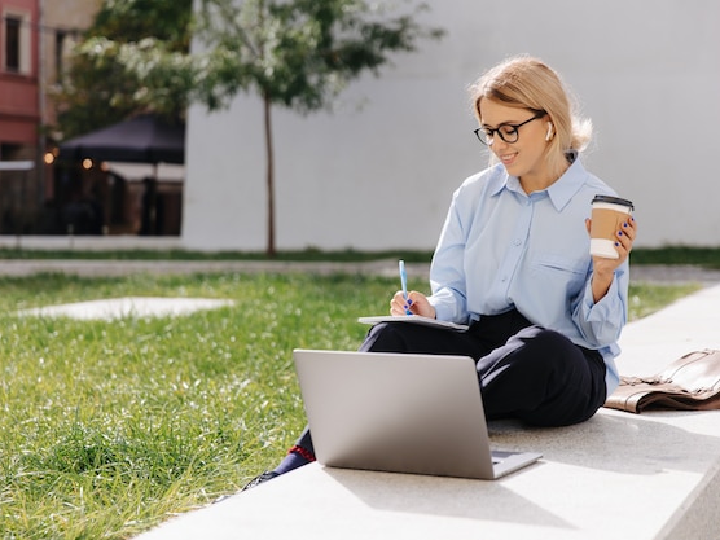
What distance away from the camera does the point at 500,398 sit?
3344mm

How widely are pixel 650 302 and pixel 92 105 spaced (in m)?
20.7

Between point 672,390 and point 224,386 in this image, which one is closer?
point 672,390

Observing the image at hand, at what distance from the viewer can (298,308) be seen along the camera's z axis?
27.6 ft

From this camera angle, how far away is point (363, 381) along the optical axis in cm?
288

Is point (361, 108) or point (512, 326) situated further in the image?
point (361, 108)

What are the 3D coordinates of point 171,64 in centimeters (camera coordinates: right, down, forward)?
(-244, -267, 1656)

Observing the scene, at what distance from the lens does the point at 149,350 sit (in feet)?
21.0

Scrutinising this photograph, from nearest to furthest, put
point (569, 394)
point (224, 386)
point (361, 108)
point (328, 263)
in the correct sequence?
point (569, 394), point (224, 386), point (328, 263), point (361, 108)

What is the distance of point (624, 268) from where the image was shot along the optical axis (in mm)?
3479

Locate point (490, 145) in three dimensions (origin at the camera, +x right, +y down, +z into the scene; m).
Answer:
(0.36, -0.34, 3.53)

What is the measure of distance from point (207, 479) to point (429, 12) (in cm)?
1579

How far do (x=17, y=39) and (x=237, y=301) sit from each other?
888 inches

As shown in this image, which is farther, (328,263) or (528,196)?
(328,263)

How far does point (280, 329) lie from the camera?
23.8ft

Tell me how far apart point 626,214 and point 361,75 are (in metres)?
16.4

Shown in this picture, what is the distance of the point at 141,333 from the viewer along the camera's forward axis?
7.12 metres

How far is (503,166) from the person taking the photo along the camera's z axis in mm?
3746

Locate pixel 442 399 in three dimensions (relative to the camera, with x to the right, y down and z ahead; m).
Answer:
(0.18, 0.29, 2.82)

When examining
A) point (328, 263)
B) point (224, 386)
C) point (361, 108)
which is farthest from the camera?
point (361, 108)

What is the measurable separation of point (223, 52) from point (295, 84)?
1.02 meters

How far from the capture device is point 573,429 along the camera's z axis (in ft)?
11.3

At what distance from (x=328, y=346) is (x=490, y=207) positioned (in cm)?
295
